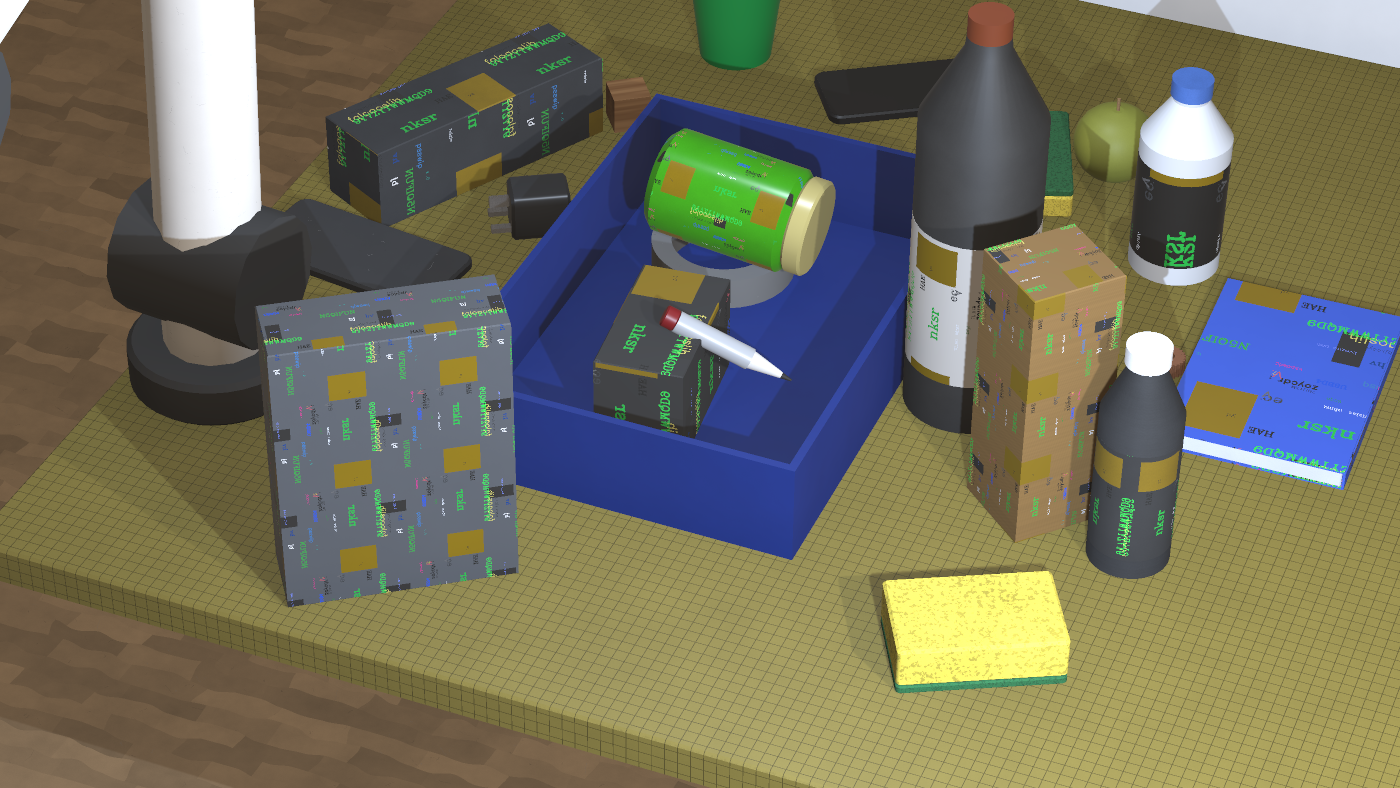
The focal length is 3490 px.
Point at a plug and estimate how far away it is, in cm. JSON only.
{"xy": [530, 205], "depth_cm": 257.3}
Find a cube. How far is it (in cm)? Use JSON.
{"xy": [625, 102], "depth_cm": 269.5}
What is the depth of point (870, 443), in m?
2.40
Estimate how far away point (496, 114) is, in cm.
262.4
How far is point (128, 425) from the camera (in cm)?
241.4
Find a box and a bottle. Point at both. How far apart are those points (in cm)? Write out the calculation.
Box: pixel (1042, 378), depth ~ 224.2 cm
Bottle: pixel (1137, 463), depth ~ 223.4 cm
Gap in the image plane ~ 8.1 cm
Depth gap = 224.2 - 223.4 = 0.8 cm
Distance = sqrt(gap in the image plane**2 + depth gap**2) = sqrt(8.1**2 + 0.8**2) = 8.1 cm
